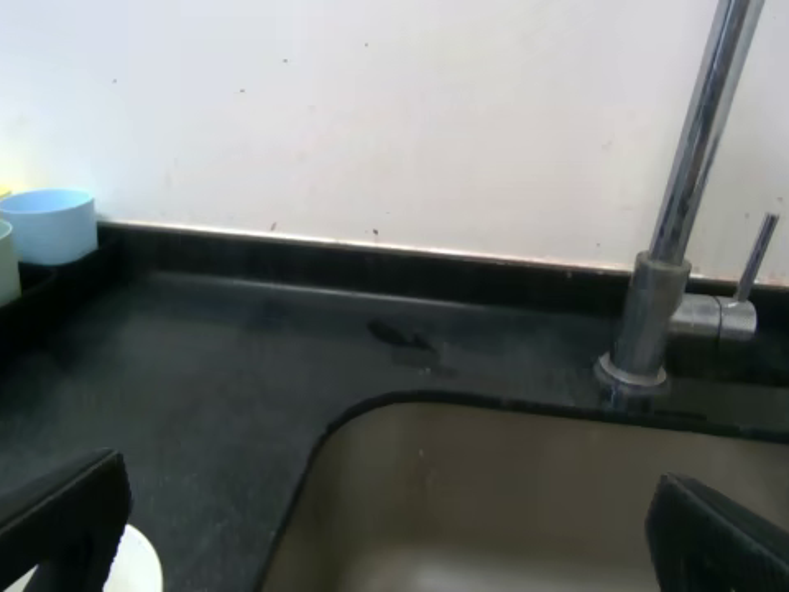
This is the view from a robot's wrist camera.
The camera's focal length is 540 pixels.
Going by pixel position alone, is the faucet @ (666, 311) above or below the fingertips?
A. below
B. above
B
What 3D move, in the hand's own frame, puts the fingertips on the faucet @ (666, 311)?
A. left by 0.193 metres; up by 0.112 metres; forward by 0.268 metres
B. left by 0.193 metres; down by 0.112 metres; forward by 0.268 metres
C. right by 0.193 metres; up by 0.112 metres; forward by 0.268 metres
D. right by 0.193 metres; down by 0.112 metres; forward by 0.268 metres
D
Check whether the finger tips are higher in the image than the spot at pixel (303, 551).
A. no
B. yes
B
